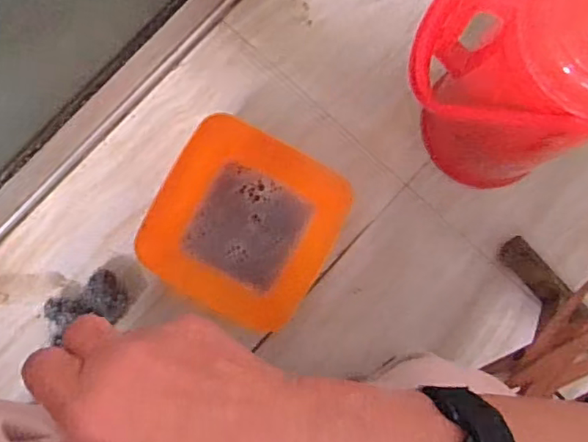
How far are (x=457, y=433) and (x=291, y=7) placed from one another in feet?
2.12

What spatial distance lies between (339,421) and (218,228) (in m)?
0.51

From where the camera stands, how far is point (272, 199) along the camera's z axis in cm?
70.4

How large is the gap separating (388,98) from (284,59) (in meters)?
0.15

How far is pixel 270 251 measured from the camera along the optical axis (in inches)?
27.60

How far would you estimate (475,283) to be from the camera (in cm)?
72.5

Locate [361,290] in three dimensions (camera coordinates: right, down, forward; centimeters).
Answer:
(8.6, 8.7, 71.8)

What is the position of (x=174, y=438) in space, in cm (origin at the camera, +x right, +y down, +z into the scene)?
(-4.1, 7.4, 19.5)

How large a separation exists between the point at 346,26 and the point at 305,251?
1.012 feet

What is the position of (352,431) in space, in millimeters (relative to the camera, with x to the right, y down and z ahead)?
(21, 76, 206)

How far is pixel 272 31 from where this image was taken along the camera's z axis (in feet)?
2.47

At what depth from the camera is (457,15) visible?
1.772ft

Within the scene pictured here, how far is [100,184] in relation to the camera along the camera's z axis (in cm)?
72.4

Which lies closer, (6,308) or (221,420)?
(221,420)

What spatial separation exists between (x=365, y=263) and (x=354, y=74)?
9.76 inches

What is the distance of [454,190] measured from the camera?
0.73 metres

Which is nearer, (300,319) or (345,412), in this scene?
(345,412)

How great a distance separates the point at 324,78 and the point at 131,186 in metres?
0.28

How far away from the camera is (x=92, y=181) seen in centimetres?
72.4

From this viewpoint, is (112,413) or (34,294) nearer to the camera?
(112,413)

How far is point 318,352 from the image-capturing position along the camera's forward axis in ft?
2.29
